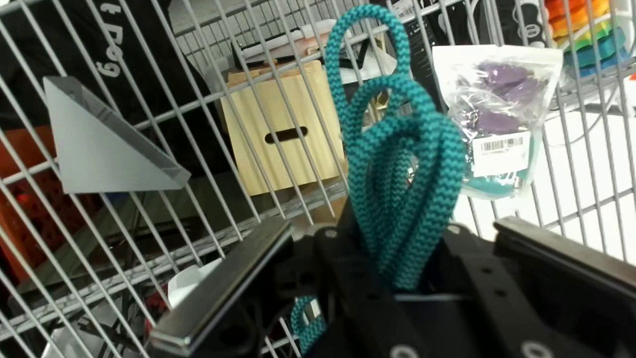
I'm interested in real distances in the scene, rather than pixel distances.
Q1. How much distance lies between the point at (581, 299) and the point at (449, 178), point to point?
A1. The distance is about 4.9 centimetres.

Q2. How far does the camera sit from the point at (205, 245)?
A2. 32.7 centimetres or so.

Q3. Straight-line distance, the point at (260, 324) to the point at (342, 325)?
A3. Roughly 2.1 centimetres in a straight line.

